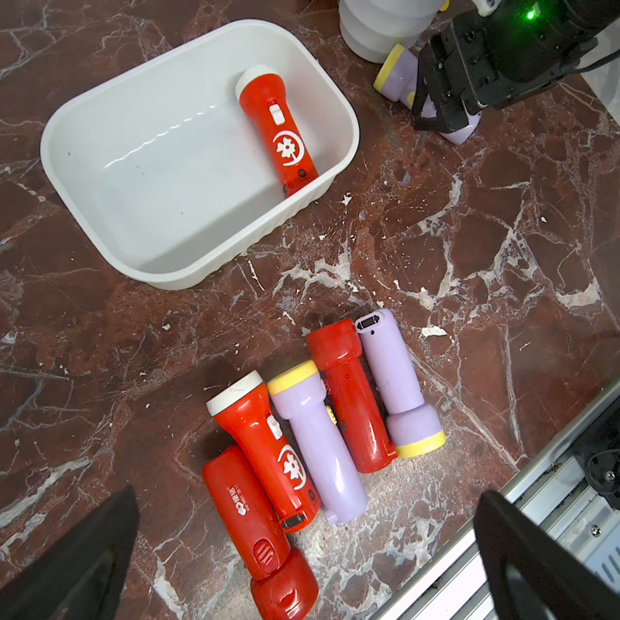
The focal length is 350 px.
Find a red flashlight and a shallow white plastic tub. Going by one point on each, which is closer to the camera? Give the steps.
Red flashlight: at (336, 348), depth ≈ 29.7 cm
Shallow white plastic tub: at (156, 159), depth ≈ 34.3 cm
Compare the depths: 29.7 < 34.3
Closer: red flashlight
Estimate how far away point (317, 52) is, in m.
0.410
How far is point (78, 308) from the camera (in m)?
0.305
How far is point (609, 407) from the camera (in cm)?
37.4
